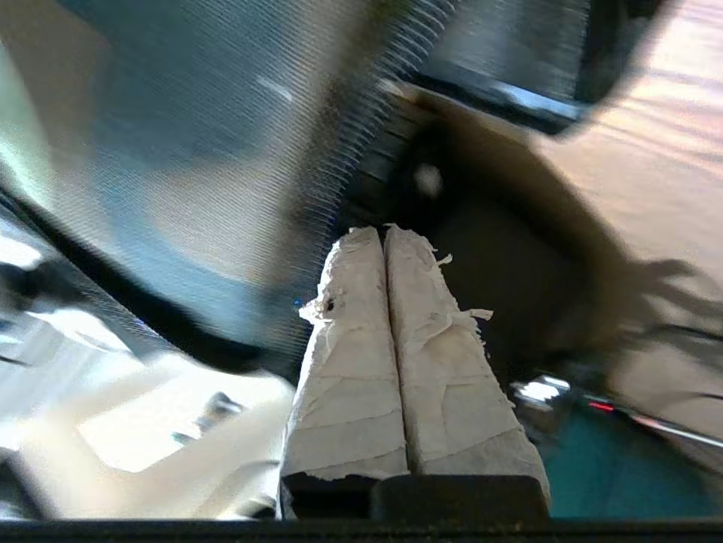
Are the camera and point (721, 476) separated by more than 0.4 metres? yes
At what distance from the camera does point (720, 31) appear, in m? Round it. ~0.29 metres
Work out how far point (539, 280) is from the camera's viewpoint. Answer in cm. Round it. ~54 centimetres
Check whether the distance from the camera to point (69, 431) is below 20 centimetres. no
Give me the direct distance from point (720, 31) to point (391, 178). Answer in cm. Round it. ~28 centimetres
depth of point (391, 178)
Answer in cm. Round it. ~50 centimetres
